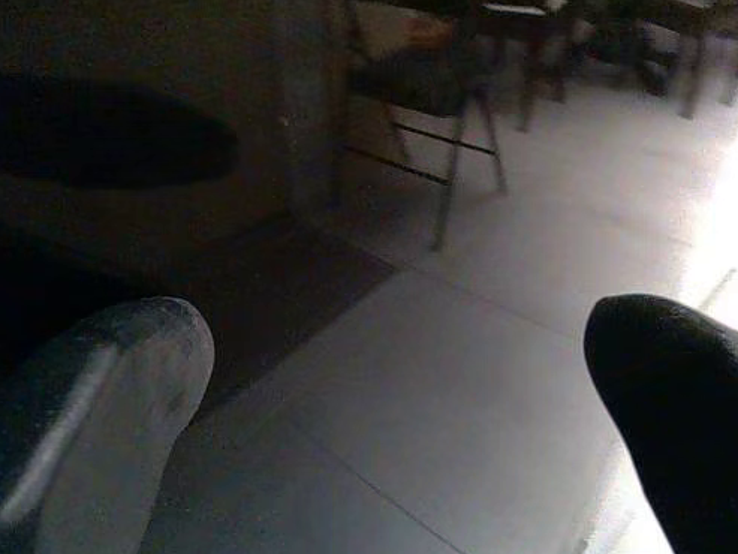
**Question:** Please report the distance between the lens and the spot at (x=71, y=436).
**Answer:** 2.4 inches

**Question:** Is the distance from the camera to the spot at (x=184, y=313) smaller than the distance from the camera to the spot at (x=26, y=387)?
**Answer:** no

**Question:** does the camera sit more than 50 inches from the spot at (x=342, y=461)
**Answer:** no

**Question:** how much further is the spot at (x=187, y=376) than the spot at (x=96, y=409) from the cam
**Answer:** 1.2 inches

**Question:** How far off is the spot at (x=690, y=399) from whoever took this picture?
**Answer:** 3.1 inches

